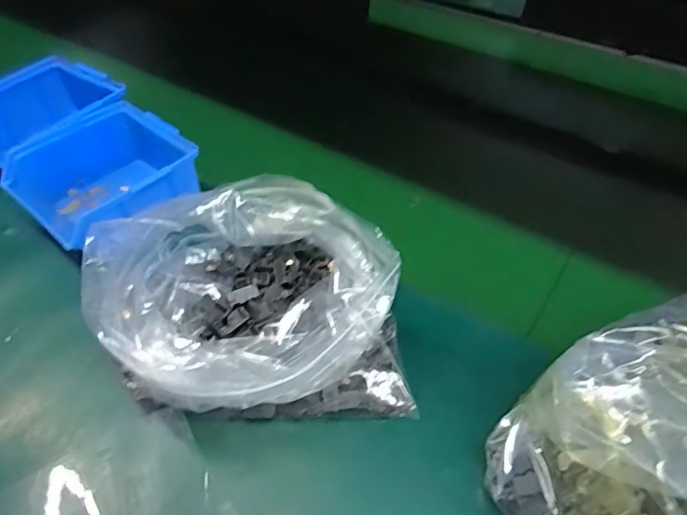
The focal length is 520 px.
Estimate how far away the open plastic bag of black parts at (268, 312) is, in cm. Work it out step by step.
Opposite edges: (80, 295), (396, 295)
Physical span ~ 21.9 cm
Span in pixels = 396 - 80 = 316 px
Distance from the camera = focal length * physical span / span in pixels = 520 * 21.9 / 316 = 36.0 cm
